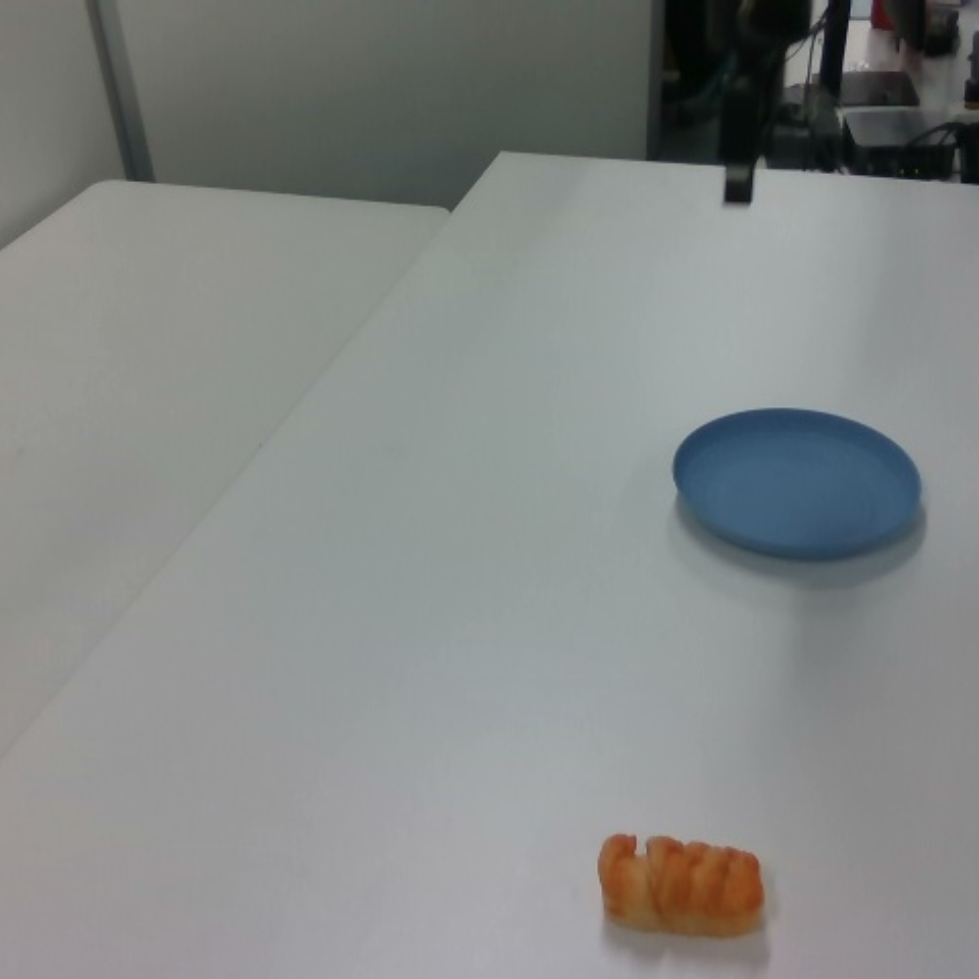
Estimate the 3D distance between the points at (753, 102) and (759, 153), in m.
0.14
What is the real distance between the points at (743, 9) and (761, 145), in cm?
15.9
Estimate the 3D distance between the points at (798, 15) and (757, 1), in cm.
3.3
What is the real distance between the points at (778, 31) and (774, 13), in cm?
1.4
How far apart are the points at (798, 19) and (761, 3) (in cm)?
3.3
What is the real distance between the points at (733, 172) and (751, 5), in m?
0.12
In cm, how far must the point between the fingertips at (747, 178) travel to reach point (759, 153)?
4.4
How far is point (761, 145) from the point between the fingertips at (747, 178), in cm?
4.5
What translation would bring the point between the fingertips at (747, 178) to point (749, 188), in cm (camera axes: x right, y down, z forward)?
-1.0, 2.0, -4.7
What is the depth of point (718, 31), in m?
0.91
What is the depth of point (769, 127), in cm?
101.2
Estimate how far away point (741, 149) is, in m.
0.92
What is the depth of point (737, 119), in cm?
90.0
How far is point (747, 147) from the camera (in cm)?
90.8
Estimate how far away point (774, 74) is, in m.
0.93
